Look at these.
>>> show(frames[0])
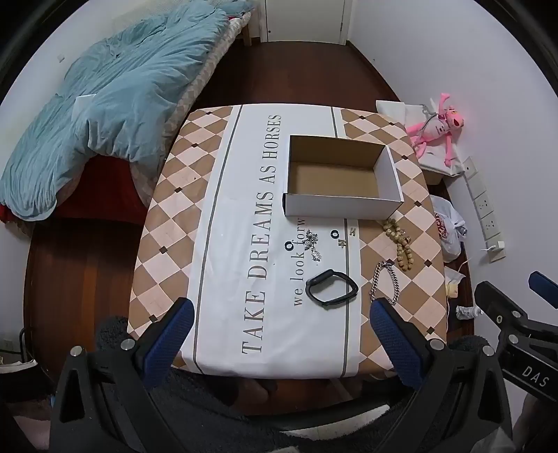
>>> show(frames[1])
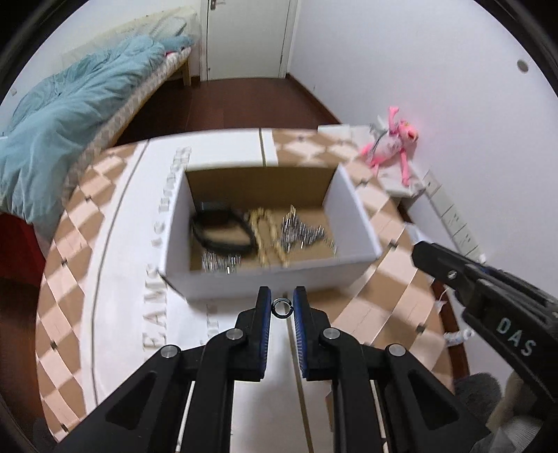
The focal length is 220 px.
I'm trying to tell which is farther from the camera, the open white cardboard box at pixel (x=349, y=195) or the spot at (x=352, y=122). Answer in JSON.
{"answer": "spot at (x=352, y=122)"}
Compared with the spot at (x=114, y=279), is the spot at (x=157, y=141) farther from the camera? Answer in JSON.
{"answer": true}
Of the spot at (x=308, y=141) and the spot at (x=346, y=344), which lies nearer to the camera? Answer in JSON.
{"answer": "spot at (x=346, y=344)"}
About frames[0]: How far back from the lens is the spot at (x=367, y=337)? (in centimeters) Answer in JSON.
{"answer_cm": 28.1}
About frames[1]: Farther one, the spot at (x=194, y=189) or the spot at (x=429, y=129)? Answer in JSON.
{"answer": "spot at (x=429, y=129)"}
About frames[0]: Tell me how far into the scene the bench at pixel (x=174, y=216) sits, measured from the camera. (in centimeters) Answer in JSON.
{"answer_cm": 35.8}
